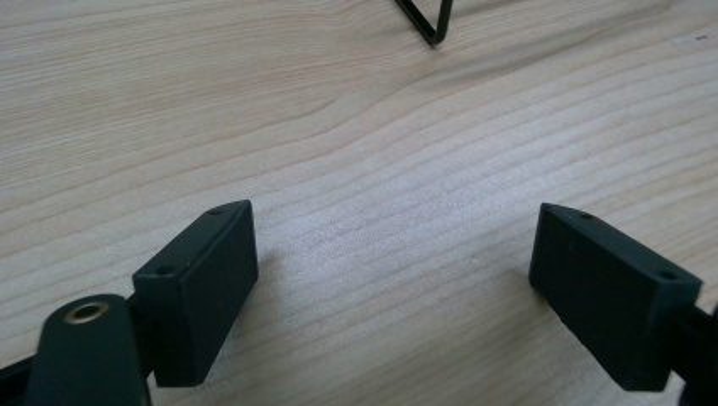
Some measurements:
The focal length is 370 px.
<question>How much distance separates the camera from the surface at (x=75, y=286)?
A: 100 millimetres
B: 143 millimetres</question>
<answer>A: 100 millimetres</answer>
<question>Out of the surface at (x=243, y=312) and the surface at (x=214, y=146), which is closer in?
A: the surface at (x=214, y=146)
B: the surface at (x=243, y=312)</question>
<answer>B: the surface at (x=243, y=312)</answer>
<question>Distance from camera to the surface at (x=314, y=29): does it exceed 400 millimetres?
A: No
B: Yes</question>
<answer>A: No</answer>
<question>Determine the distance from the surface at (x=336, y=322) to the surface at (x=75, y=286).
A: 37 millimetres
B: 72 millimetres
C: 142 millimetres
D: 279 millimetres</question>
<answer>B: 72 millimetres</answer>
<question>Which is closest to the camera between the surface at (x=209, y=298) and the surface at (x=610, y=197)?
A: the surface at (x=610, y=197)
B: the surface at (x=209, y=298)</question>
<answer>B: the surface at (x=209, y=298)</answer>
<question>need distance the surface at (x=214, y=146) to the surface at (x=610, y=197)
A: 129 millimetres
B: 74 millimetres</question>
<answer>A: 129 millimetres</answer>
<question>Estimate the real-world distance between the surface at (x=314, y=29) and the surface at (x=243, y=312).
A: 116 millimetres
B: 186 millimetres
C: 72 millimetres</question>
<answer>A: 116 millimetres</answer>
<question>the depth at the surface at (x=336, y=322)?
A: 23 millimetres
B: 47 millimetres
C: 96 millimetres</question>
<answer>C: 96 millimetres</answer>
